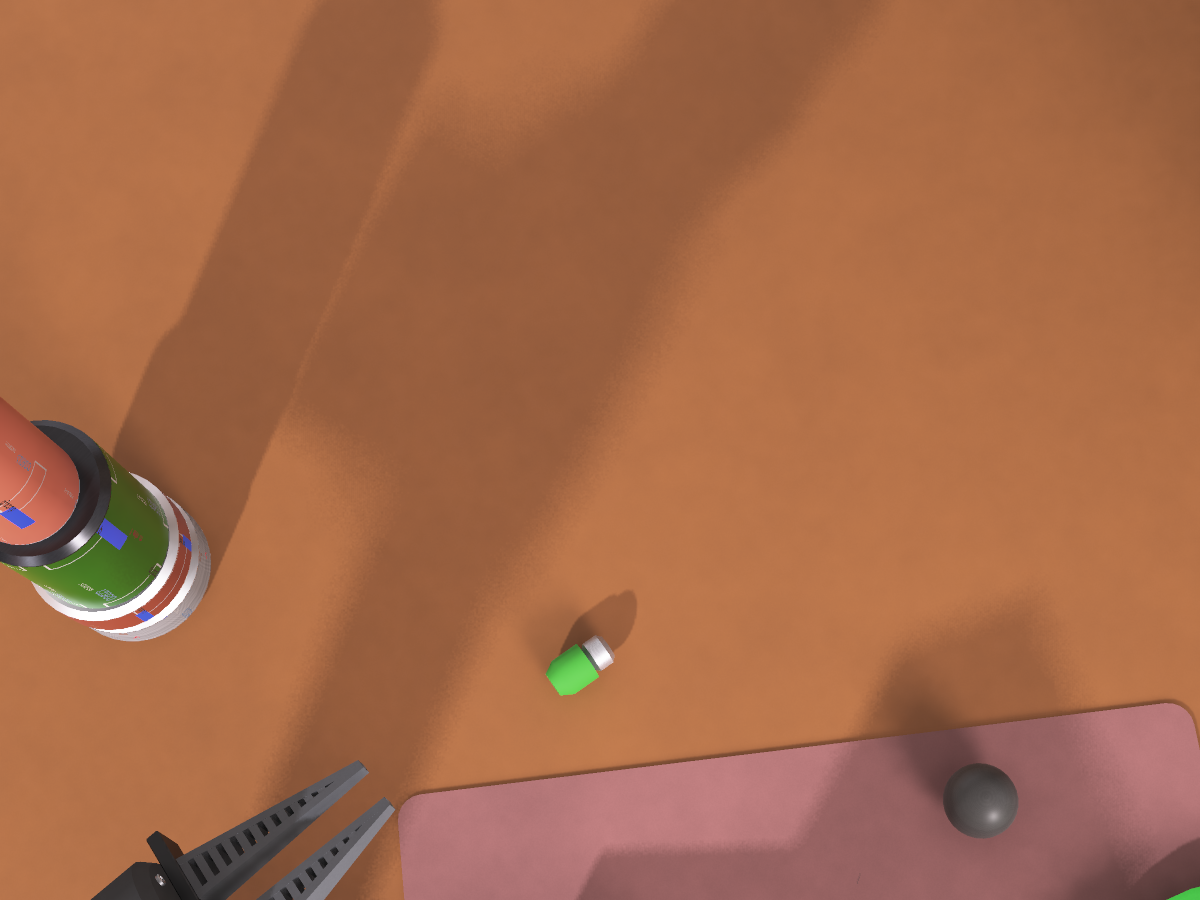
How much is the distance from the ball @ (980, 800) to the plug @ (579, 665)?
8.9 in
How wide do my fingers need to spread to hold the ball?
1.5 in
